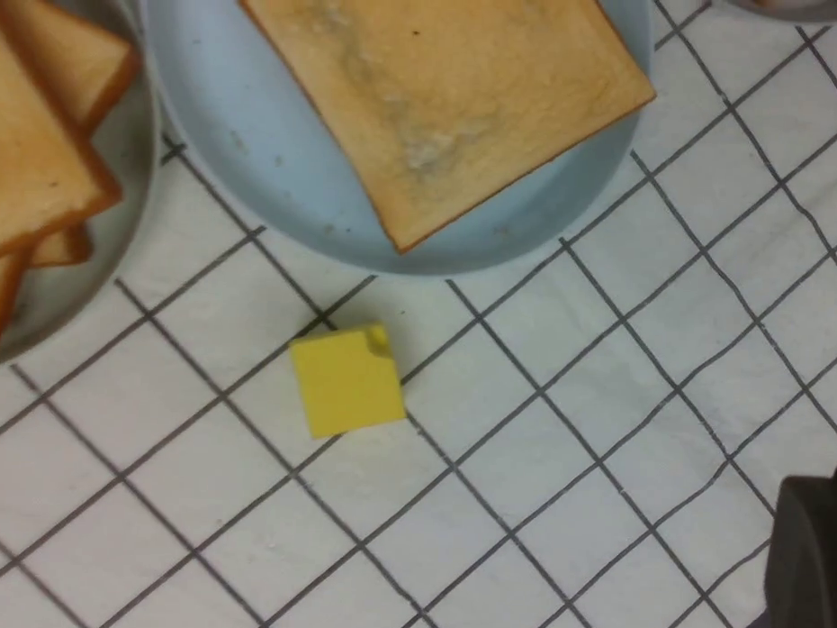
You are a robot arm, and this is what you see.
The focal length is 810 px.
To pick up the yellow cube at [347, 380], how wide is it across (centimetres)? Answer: 3.5
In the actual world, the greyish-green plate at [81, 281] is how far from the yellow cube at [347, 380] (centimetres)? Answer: 10.4
